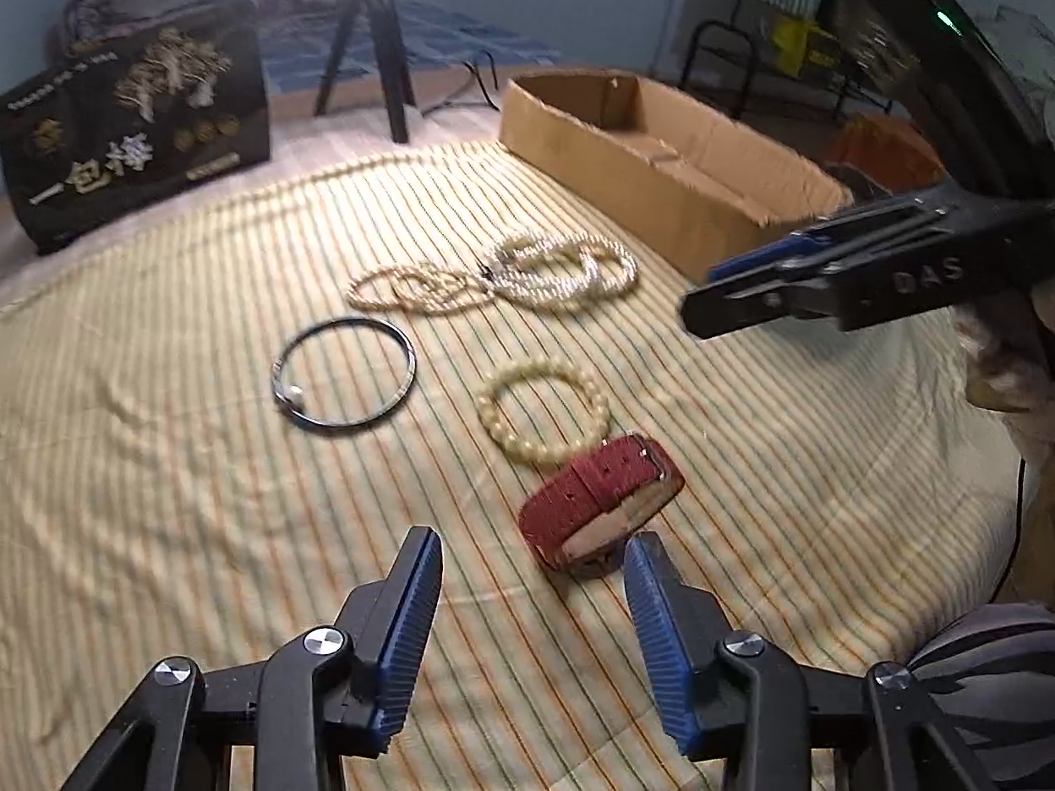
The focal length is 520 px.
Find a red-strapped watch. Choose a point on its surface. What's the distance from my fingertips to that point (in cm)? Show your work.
Where the fingertips would meet: pixel (525, 547), depth ≈ 13.1 cm
Red-strapped watch: pixel (603, 497), depth ≈ 15.6 cm
Ahead = object depth - fingertip depth = 15.6 - 13.1 = 2.5 cm
Right of the fingertips ≈ 2.4 cm
Down from the fingertips ≈ -0.9 cm
Distance = √(ahead² + right² + down²) = √(2.5² + 2.4² + (-0.9)²) = 3.6 cm
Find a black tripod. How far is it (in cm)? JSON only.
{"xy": [387, 35], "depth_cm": 36.6}
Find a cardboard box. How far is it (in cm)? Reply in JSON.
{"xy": [664, 192], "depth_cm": 29.2}
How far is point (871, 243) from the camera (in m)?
0.13
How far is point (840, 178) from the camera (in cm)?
145.8
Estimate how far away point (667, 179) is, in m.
0.28
